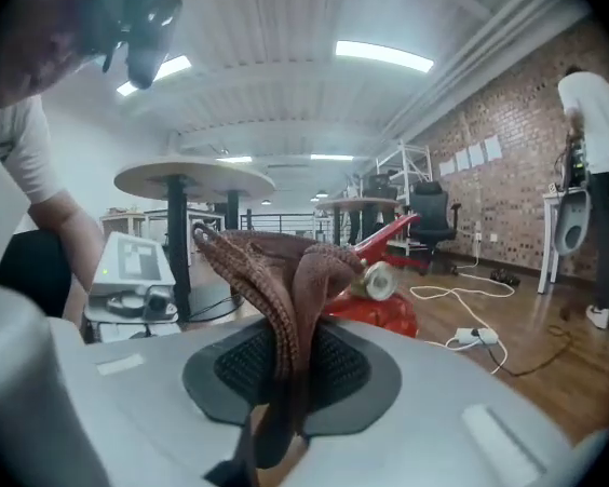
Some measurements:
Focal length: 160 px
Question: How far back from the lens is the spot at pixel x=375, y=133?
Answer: 342.6 cm

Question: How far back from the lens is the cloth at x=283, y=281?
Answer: 9.4 cm

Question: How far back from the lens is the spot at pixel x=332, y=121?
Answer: 317.9 cm

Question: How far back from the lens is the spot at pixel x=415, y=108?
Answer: 209.8 cm

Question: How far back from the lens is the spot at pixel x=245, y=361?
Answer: 7.0 cm

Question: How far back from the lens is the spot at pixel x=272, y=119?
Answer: 308.0 cm

